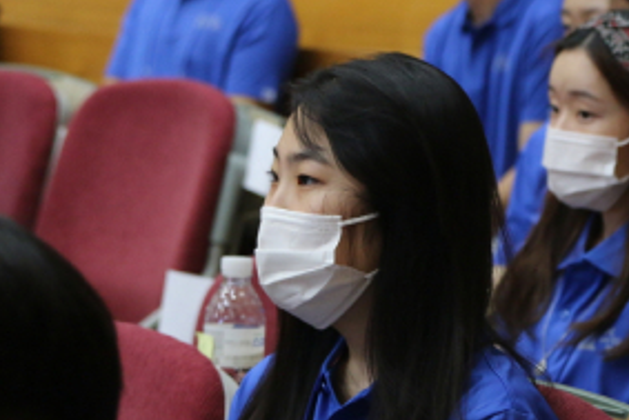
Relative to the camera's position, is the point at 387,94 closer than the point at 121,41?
Yes

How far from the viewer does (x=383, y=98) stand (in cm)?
148

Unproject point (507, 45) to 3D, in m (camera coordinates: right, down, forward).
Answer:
(0.50, -0.43, 3.77)

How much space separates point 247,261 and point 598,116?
1.94ft

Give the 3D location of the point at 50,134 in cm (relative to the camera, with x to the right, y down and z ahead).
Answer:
(-65, -18, 363)

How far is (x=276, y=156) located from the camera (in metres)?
1.58

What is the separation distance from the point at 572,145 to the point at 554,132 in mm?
39

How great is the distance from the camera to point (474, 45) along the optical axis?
3.85 metres

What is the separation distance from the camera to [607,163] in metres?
2.23

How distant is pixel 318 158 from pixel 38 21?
435cm

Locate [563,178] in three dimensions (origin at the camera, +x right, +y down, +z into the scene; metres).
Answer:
(0.39, -0.05, 2.26)

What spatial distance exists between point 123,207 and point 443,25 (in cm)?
112

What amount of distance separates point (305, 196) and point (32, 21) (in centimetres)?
436

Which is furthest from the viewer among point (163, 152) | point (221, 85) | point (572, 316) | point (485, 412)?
point (221, 85)

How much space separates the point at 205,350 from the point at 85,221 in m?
1.27

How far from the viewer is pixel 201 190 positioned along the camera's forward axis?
3.14 metres

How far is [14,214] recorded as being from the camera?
142 inches

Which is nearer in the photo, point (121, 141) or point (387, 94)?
point (387, 94)

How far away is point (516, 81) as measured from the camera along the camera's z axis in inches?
147

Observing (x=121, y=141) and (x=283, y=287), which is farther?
(x=121, y=141)

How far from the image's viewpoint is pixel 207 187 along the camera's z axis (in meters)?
3.15

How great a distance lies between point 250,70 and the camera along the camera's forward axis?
4.25 metres

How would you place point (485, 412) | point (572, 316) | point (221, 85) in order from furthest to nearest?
point (221, 85), point (572, 316), point (485, 412)
